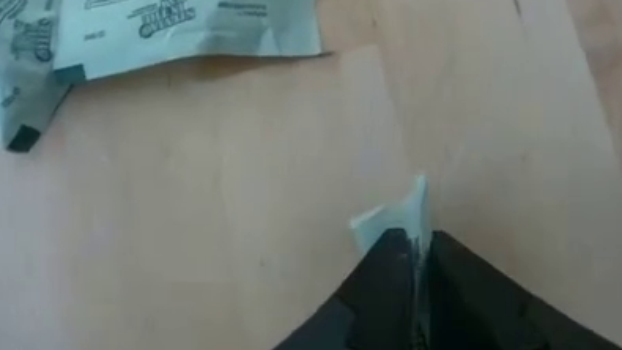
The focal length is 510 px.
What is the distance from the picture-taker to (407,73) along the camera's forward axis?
0.115m

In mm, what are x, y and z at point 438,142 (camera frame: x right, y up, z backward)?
(29, 7, -112)

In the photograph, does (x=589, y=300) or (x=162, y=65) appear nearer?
(x=589, y=300)

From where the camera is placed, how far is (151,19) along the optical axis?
114 mm

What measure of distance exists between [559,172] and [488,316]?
0.180ft

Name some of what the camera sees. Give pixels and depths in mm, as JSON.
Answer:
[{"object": "packet", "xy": [411, 210], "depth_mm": 107}]

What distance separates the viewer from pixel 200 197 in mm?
117

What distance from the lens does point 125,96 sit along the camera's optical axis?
123mm

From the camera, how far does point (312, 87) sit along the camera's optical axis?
0.117 m

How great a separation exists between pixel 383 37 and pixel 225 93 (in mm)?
39

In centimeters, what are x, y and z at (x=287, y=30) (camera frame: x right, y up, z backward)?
(-0.5, 3.3, -11.7)

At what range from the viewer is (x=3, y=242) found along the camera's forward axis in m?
0.122

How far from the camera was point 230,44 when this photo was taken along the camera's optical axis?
0.376 feet

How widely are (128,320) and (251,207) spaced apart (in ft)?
0.116

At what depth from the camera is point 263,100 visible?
118 millimetres
